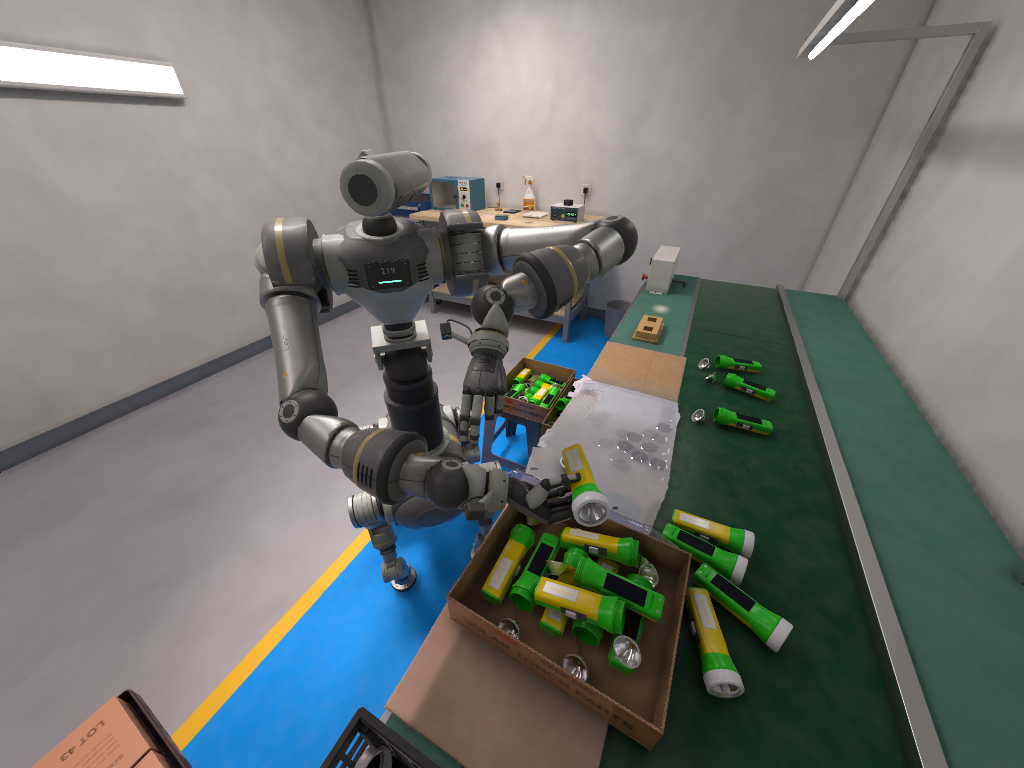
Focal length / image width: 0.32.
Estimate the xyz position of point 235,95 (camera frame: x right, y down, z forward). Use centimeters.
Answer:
(-179.9, -187.7, 237.6)

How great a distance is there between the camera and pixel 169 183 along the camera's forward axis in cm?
219.7

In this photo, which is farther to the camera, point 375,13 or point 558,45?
point 375,13

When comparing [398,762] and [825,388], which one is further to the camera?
[825,388]

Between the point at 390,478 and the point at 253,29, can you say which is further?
the point at 253,29

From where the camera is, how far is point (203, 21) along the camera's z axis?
84.72 inches

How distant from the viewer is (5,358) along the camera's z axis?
5.964 ft

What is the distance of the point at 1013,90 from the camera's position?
112.7 cm

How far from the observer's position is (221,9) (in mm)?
2209

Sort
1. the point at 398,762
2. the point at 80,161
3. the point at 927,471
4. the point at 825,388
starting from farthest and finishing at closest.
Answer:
the point at 80,161 > the point at 825,388 > the point at 927,471 > the point at 398,762

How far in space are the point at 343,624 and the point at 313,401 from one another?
109.5 cm

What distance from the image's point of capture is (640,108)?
2.549 meters

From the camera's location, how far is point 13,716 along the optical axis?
3.599 feet

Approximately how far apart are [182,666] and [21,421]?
5.929 feet

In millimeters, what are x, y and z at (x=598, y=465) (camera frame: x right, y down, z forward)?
(217, 205, 916)

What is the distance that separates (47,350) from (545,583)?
2889mm

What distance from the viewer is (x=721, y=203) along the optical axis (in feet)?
8.575

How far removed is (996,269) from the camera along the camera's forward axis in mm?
1002

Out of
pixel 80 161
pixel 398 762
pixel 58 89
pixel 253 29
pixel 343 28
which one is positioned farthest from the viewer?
pixel 343 28

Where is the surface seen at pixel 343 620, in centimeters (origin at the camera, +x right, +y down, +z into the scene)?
(-60.7, 85.2, 131.5)

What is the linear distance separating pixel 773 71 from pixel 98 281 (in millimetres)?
4085

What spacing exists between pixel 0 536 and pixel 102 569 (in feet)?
1.958

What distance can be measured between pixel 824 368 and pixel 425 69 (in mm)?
3610
